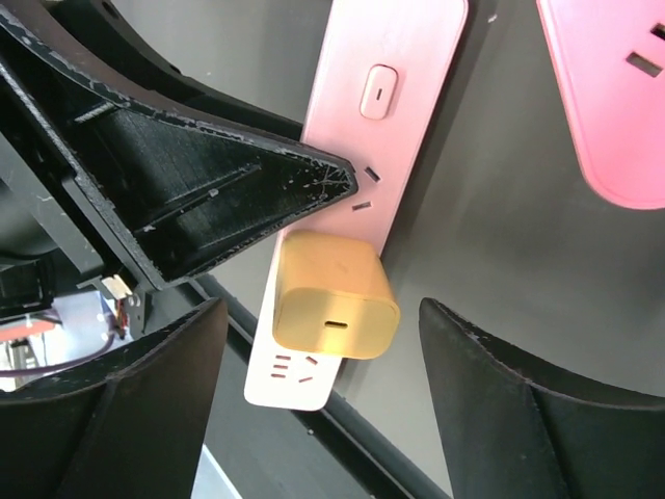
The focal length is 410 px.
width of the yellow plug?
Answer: It measures about 40 millimetres.
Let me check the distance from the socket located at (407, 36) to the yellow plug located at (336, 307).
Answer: My estimate is 93 millimetres.
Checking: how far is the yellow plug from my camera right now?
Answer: Its depth is about 135 millimetres.
